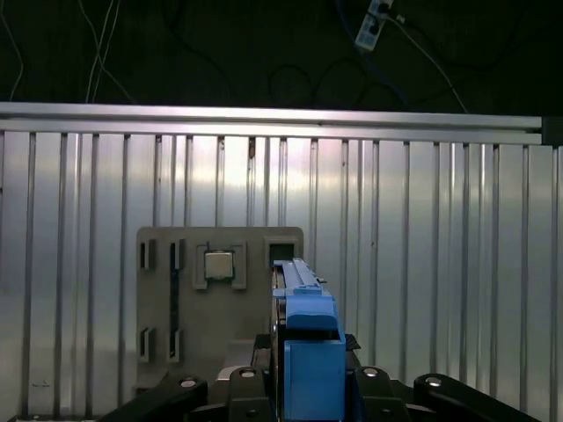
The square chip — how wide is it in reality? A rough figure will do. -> roughly 3 cm
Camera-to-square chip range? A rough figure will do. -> roughly 42 cm
